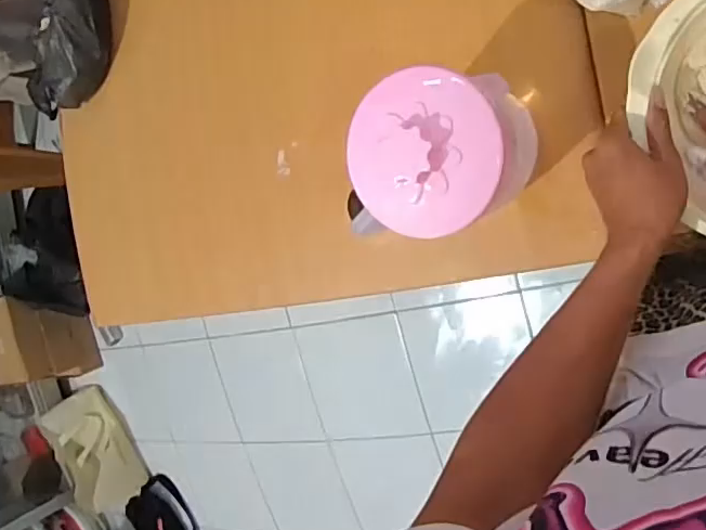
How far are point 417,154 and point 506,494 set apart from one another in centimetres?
22.3

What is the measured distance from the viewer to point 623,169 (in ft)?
1.451

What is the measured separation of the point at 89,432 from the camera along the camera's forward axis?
2.019m

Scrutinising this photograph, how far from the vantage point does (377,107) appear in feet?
1.539

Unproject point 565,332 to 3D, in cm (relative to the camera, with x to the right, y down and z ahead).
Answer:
(13.5, 4.4, 41.1)

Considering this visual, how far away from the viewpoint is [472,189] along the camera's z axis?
45.1cm

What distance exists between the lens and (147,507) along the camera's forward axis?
6.564 ft

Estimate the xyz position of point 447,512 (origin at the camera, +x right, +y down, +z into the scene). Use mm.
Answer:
(45, 143, 369)

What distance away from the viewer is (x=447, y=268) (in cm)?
62.4

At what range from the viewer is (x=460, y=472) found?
1.266 ft

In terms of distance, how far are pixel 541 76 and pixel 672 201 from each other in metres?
0.185

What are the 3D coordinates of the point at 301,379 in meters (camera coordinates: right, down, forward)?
(-0.140, 0.282, 1.660)

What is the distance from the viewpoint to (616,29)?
51.2 cm

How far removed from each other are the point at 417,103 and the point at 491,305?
1.029 metres

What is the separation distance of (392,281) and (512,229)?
13.4cm

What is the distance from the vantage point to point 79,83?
0.802 meters
